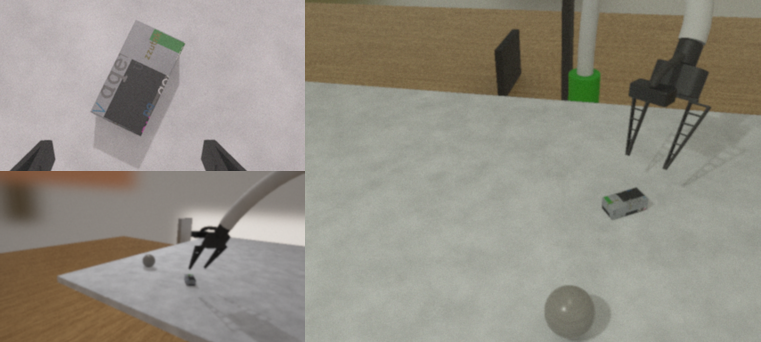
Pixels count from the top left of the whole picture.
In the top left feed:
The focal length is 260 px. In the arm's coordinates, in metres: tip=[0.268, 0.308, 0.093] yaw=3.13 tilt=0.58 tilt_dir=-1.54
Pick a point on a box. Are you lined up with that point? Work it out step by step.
Box: pixel (137, 78)
Spot straight below the gripper: (131, 145)
Offset right in the image ≈ 0.005 m
Offset up in the image ≈ 0.046 m
Image right, in the arm's axes = (cos(yaw), sin(yaw)) = (cos(3.13), sin(3.13)) = (-1.000, 0.012)
Image up, in the arm's axes = (-sin(yaw), cos(yaw)) = (-0.012, -1.000)
Move = offset right × image right + offset up × image up = 0.005 × (-1.000, 0.012) + 0.046 × (-0.012, -1.000) = (-0.006, -0.046) m
Goal = tip + move = (0.268, 0.308) + (-0.006, -0.046) = (0.262, 0.262) m
Distance to move = √((-0.006)² + (-0.046)²) = 0.046 m
Lined up (within 0.02 m)? 0.046 ≥ 0.02, so no
